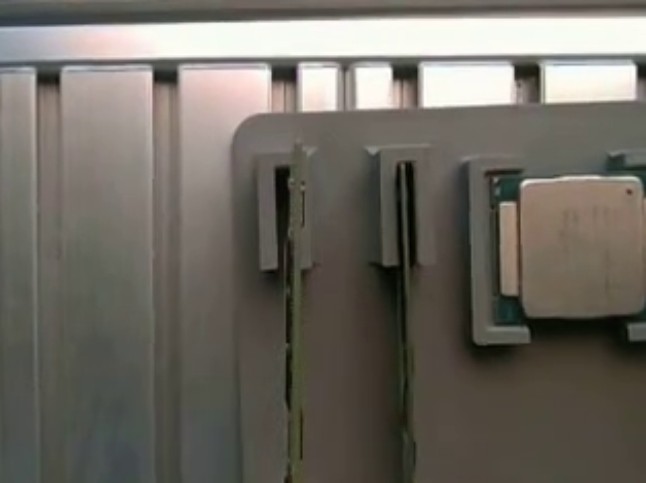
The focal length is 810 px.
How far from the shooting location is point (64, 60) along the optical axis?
0.879 feet

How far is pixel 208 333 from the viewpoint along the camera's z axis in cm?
26.9

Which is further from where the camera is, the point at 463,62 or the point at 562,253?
the point at 463,62

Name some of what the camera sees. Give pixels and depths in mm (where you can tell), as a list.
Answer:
- silver CPU (585, 247): 252 mm
- grey holder (566, 471): 267 mm
- ram (297, 348)

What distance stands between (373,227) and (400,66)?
56 mm

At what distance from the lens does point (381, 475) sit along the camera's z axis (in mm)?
264

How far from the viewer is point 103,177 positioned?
0.883 ft

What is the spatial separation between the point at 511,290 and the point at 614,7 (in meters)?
0.108

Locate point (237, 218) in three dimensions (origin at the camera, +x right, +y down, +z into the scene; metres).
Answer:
(-0.028, -0.007, 0.265)

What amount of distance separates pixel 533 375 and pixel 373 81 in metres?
0.109

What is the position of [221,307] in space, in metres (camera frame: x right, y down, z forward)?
(-0.034, 0.022, 0.269)

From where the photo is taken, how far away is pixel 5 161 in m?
0.268

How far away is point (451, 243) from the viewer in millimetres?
263

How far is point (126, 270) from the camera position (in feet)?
0.884

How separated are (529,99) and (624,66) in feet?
0.104

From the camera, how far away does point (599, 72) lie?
0.899ft
